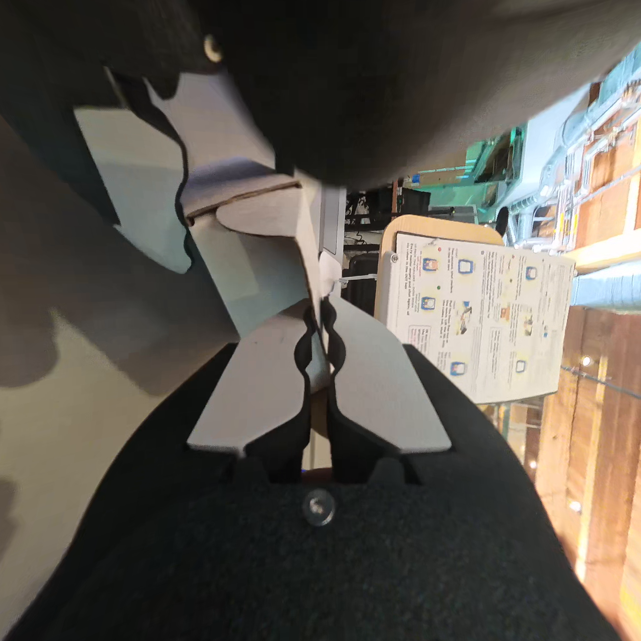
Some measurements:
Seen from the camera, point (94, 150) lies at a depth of 0.080 m.
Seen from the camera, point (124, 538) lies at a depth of 0.048 m.
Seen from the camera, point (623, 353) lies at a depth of 3.088 m.
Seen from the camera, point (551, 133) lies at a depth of 4.165 m.
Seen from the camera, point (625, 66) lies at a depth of 2.877 m.
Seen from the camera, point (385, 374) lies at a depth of 0.083 m.
